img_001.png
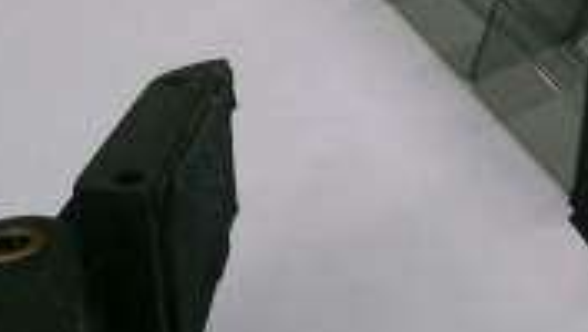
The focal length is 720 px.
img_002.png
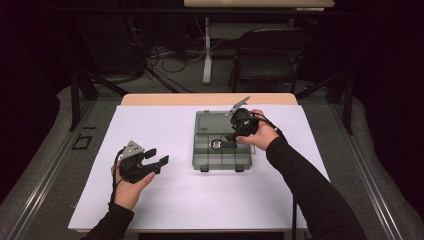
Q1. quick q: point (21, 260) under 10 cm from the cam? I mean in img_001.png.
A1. Yes

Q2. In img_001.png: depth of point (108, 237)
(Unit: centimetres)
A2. It's 7.7 cm away.

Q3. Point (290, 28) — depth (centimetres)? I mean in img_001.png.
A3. 25.3 cm from the camera.

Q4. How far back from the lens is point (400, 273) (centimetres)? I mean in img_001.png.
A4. It's 19.8 cm away.

